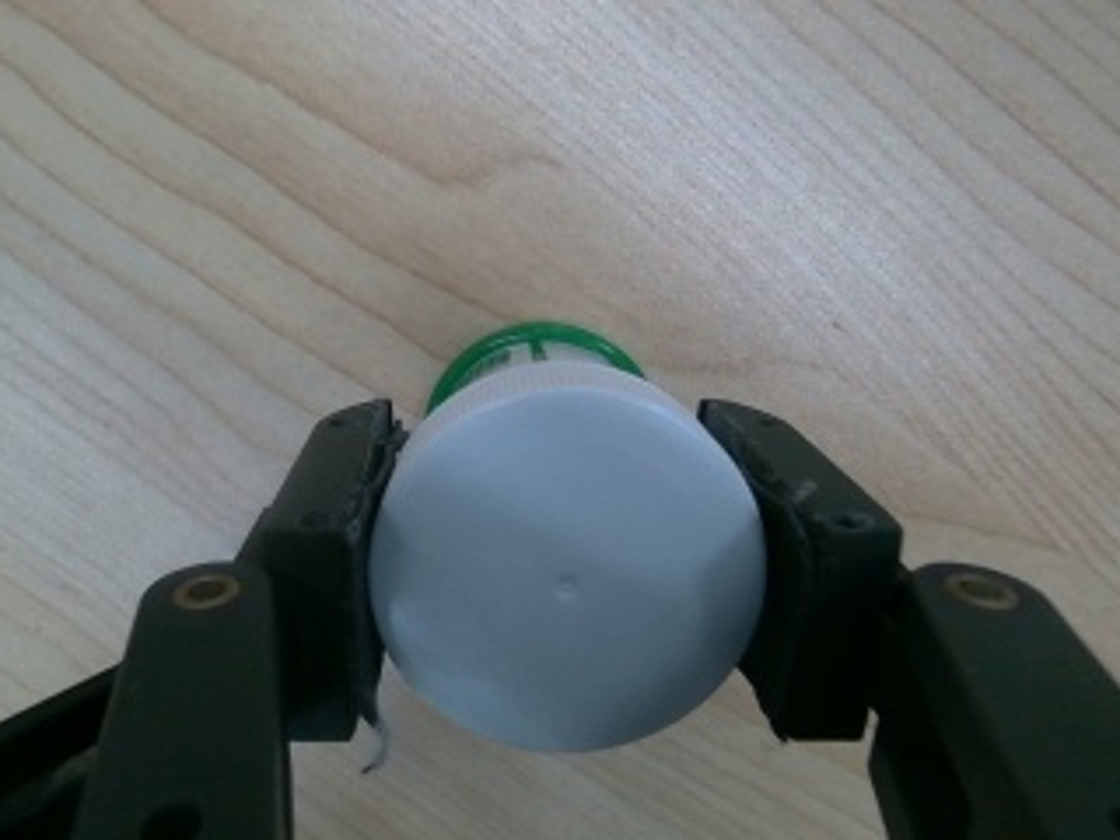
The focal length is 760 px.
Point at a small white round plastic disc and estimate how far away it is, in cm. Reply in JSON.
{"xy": [565, 565], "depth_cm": 7.2}
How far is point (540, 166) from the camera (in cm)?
11.6
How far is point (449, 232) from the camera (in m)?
0.119
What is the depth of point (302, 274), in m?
0.121
